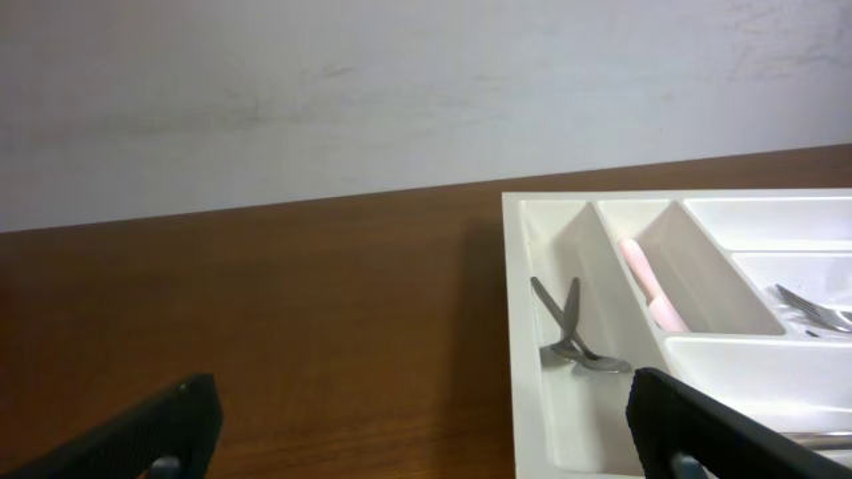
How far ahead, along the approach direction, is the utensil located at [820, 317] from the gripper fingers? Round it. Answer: 21 cm
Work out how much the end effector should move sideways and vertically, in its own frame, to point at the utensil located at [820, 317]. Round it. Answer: 31 cm to the right, 13 cm down
